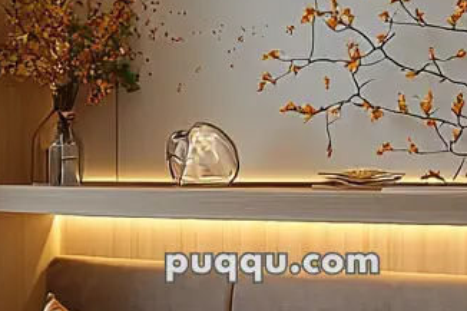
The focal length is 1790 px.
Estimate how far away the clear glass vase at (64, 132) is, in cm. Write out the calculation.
Edge pixels: (65, 82), (65, 186)
Actual size ≈ 26.3 cm
Size in pixels = 186 - 82 = 104 px
Distance from the camera = focal length * actual size / size in pixels = 1790 * 26.3 / 104 = 452.7 cm
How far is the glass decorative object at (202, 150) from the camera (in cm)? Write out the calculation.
Edge pixels: (165, 155), (239, 155)
Actual size ≈ 17.2 cm
Size in pixels = 239 - 165 = 74 px
Distance from the camera = focal length * actual size / size in pixels = 1790 * 17.2 / 74 = 416.1 cm
